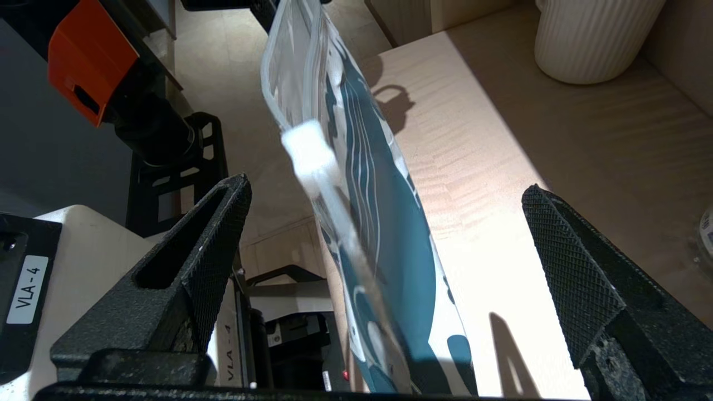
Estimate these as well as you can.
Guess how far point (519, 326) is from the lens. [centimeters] approx. 25.4 cm
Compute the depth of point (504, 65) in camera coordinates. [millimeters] approx. 396 mm
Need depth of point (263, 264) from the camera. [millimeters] approx. 1173 mm
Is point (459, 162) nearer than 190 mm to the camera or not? nope
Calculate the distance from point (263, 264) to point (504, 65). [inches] approx. 38.5 in
